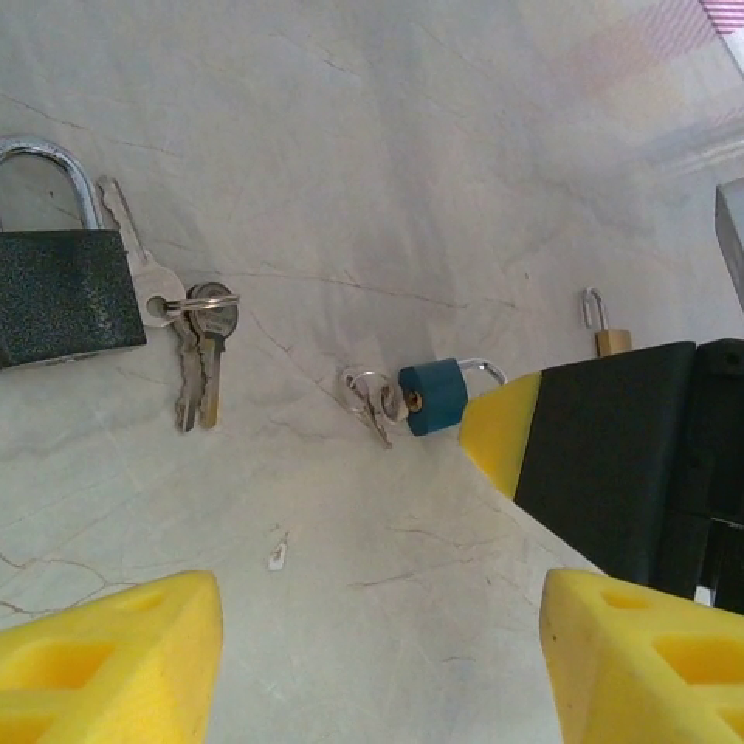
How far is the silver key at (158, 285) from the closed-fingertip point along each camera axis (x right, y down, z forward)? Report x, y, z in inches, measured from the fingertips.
(-2.2, -2.3, 2.5)

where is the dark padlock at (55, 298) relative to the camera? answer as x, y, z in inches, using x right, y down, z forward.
(-2.7, -0.6, 5.1)

